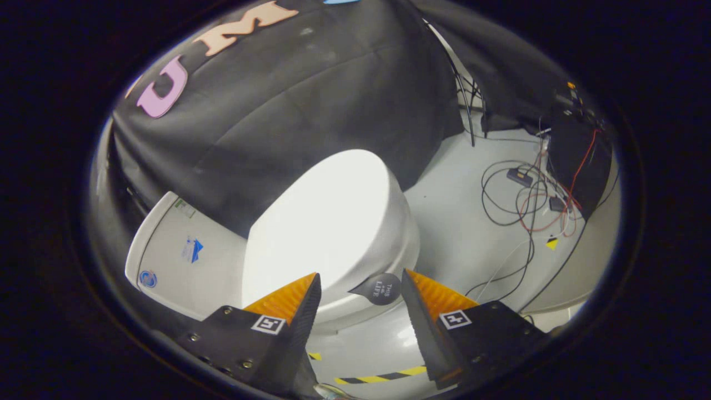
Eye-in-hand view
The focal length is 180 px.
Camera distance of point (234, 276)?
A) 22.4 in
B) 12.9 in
B
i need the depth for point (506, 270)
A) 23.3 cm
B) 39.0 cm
B
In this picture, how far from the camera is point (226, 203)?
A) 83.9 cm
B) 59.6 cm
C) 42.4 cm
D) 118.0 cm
B
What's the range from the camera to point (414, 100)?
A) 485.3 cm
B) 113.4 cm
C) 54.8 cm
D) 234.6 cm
C
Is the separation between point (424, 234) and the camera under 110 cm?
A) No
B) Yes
B
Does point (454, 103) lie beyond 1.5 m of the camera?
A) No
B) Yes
A
